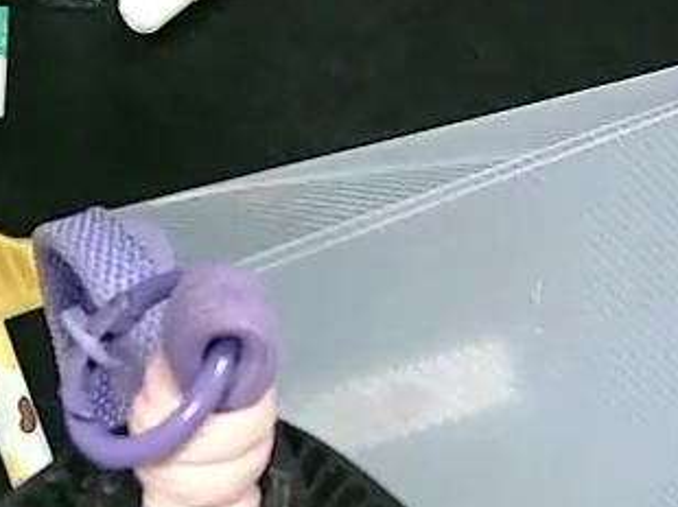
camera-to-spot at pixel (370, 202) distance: 9.5 inches
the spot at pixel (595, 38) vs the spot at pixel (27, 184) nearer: the spot at pixel (27, 184)
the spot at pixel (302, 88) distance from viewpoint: 9.6 inches
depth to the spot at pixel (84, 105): 9.1 inches
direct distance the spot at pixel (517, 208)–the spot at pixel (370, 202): 1.4 inches
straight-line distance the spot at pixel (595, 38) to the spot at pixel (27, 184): 5.8 inches
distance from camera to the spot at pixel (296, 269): 9.2 inches
